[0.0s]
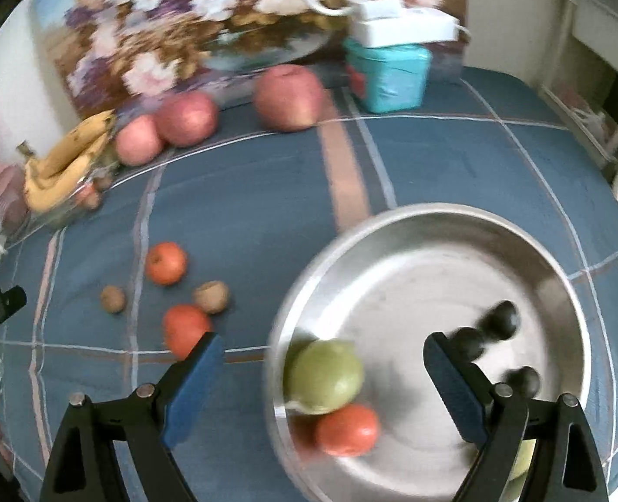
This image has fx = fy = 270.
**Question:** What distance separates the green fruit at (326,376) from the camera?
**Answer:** 0.125m.

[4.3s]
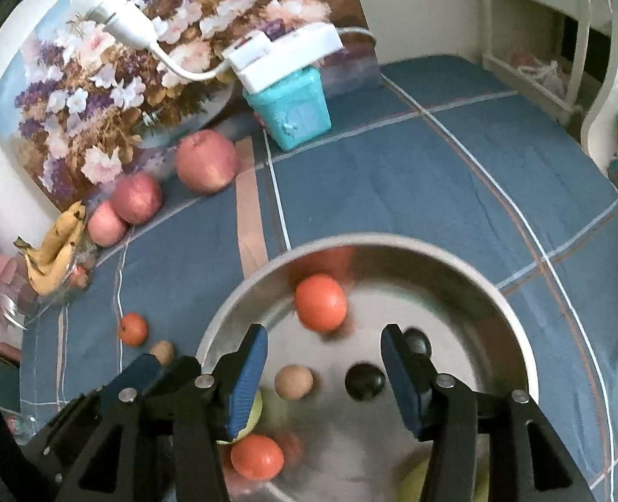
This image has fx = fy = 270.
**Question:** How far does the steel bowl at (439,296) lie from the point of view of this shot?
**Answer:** 0.163m.

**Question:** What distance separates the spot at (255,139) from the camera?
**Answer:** 0.339m.

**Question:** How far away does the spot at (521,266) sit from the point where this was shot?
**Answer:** 0.158m.

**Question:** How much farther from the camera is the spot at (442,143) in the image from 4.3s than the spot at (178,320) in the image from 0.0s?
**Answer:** 0.077m.

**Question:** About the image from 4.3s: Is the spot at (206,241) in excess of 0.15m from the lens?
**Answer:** Yes.

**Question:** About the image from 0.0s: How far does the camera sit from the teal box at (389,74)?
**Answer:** 0.223m.

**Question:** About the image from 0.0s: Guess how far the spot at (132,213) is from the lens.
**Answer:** 0.251m.

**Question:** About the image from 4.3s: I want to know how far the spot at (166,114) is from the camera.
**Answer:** 0.291m.

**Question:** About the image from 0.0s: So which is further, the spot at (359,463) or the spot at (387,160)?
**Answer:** The spot at (387,160).

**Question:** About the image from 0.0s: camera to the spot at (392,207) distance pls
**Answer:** 0.202m.

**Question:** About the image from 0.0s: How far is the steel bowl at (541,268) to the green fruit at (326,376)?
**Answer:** 0.175m.

